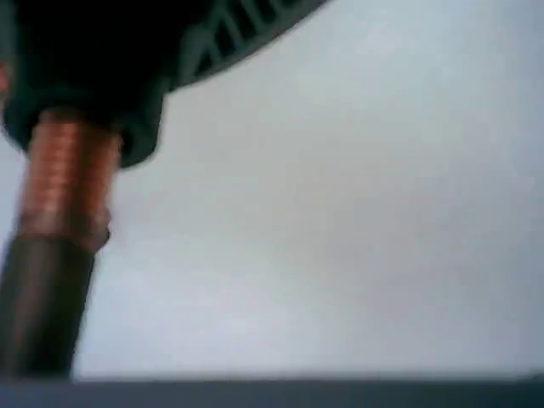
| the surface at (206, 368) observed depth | 21.6 cm |
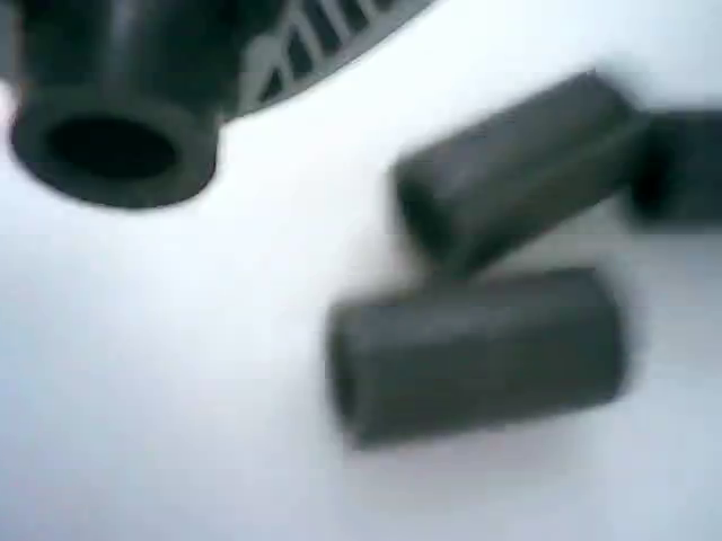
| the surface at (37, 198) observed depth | 16.1 cm |
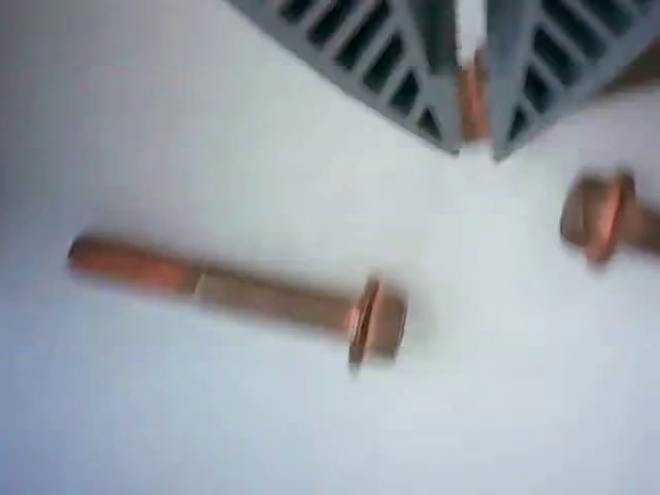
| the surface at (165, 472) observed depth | 18.8 cm |
